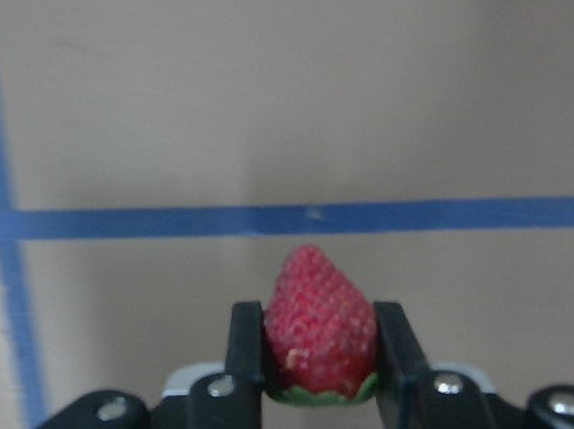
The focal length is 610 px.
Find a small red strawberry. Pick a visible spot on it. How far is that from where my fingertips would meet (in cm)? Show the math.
Where the fingertips would meet: at (318, 345), depth ≈ 15.9 cm
Small red strawberry: at (320, 324), depth ≈ 13.3 cm
Forward = object depth - fingertip depth = 13.3 - 15.9 = -2.6 cm
Right of the fingertips ≈ -0.1 cm
Down from the fingertips ≈ -1.1 cm
Distance = sqrt(forward^2 + right^2 + down^2) = sqrt((-2.6)^2 + (-0.1)^2 + (-1.1)^2) = 2.8 cm
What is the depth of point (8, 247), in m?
0.211
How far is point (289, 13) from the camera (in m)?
0.188
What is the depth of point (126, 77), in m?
0.195
